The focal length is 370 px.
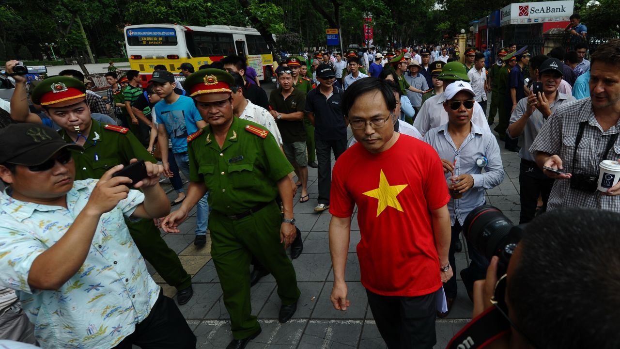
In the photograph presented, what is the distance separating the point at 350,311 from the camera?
10.3ft

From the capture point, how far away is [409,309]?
6.55 ft

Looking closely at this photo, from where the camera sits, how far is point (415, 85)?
712 centimetres

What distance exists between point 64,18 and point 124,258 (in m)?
31.6

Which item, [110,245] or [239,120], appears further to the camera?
[239,120]

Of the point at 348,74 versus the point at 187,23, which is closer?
the point at 348,74

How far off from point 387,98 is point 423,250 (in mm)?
811

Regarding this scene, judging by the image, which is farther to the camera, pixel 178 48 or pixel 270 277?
pixel 178 48

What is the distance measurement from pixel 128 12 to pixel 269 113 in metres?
19.9

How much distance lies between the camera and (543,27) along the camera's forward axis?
768 inches

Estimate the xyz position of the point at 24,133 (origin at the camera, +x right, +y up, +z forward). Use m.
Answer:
(-1.22, 0.18, 1.60)

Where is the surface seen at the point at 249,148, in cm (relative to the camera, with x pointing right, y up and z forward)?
(-45, 19, 276)

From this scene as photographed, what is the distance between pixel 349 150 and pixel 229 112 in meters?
1.10

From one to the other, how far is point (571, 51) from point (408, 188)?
6032 millimetres

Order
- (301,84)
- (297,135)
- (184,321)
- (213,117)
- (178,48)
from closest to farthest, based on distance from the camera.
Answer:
1. (184,321)
2. (213,117)
3. (297,135)
4. (301,84)
5. (178,48)

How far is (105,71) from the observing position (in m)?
32.3

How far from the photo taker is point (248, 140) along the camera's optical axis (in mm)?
2789

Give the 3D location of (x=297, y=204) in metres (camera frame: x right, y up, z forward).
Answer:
(-0.19, -0.44, 5.49)

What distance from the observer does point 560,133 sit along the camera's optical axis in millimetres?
2283

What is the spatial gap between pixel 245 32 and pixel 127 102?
15282 millimetres

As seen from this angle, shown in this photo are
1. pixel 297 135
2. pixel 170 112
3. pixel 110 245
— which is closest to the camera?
pixel 110 245

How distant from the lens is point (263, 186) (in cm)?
282

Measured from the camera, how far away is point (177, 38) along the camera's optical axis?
52.9ft
